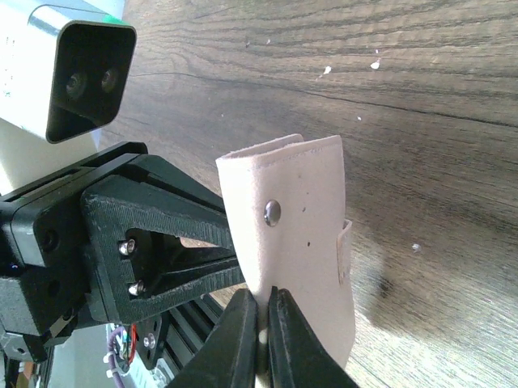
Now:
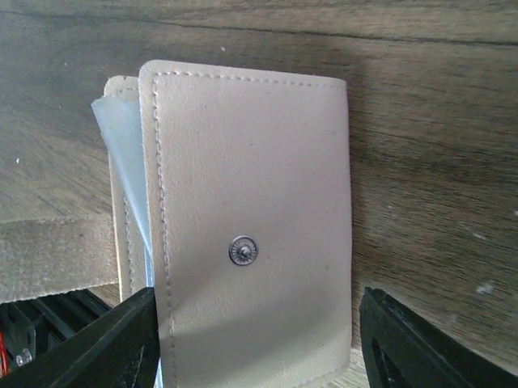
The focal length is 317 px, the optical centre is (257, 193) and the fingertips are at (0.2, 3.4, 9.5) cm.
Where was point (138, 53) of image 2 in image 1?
[285, 114]
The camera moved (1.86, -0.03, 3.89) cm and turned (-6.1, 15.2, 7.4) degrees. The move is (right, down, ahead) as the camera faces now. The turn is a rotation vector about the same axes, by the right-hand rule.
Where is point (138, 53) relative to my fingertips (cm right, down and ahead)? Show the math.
Same point in image 1: (285, 114)
Lens distortion: small
Without the rotation = (285, 114) rotated by (6.1, -15.2, -7.4) degrees = (187, 78)
Shift in x = 187 − 138 = 49 px
Pixels from centre = 187 − 257 = -70 px
Depth = (focal length × move right − pixels from centre × move ahead) / shift = (317 × 1.86 − (-70) × 3.89) / 49 = (589.62 − (-272.3)) / 49 = 861.92 / 49 = 17.6 cm
Right of the camera ≈ -6.7 cm
Down from the camera ≈ -7.9 cm
From the fingertips = (right, down, depth) − fingertips = (-6.7, -7.9, 17.6) − (0.2, 3.4, 9.5) = (-6.9, -11.3, 8.1) cm
Would closing now pinch that exact spot? no
